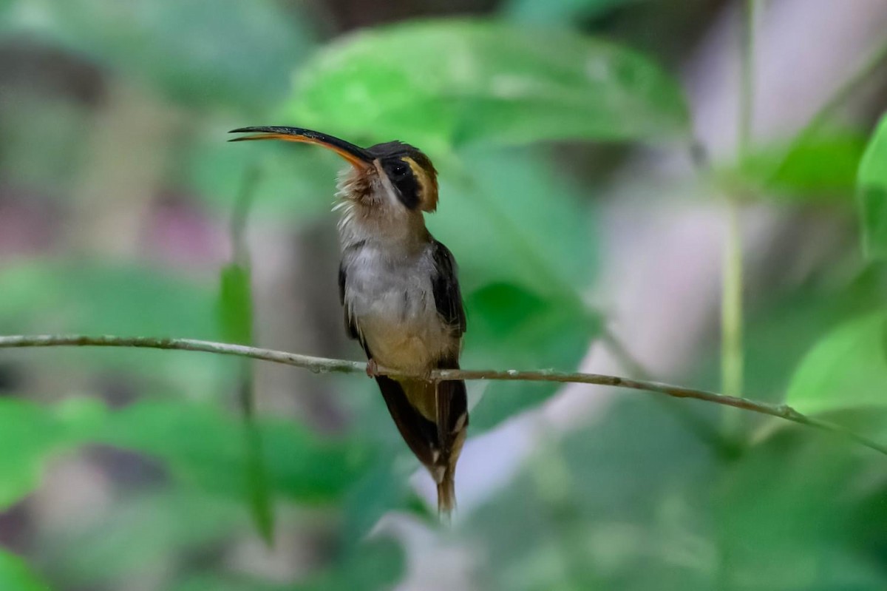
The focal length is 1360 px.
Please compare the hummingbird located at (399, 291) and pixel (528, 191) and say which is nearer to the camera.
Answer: hummingbird located at (399, 291)
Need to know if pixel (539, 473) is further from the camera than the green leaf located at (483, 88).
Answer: yes
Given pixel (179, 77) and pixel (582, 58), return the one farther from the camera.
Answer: pixel (179, 77)
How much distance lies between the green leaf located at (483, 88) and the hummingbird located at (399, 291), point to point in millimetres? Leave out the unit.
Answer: 66
